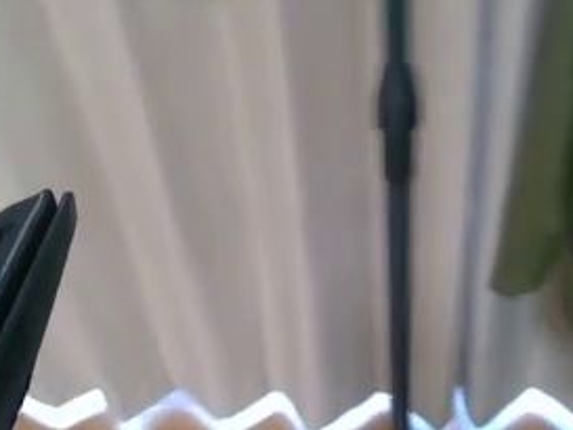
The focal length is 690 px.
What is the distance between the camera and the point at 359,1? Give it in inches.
25.7 inches
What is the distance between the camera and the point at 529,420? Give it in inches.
43.1 inches
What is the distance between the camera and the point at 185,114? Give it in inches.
29.5 inches
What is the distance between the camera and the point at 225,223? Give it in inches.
33.7 inches
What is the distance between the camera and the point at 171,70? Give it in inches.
28.2 inches
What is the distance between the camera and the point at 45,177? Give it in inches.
32.8 inches
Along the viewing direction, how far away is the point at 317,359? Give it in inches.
39.5 inches
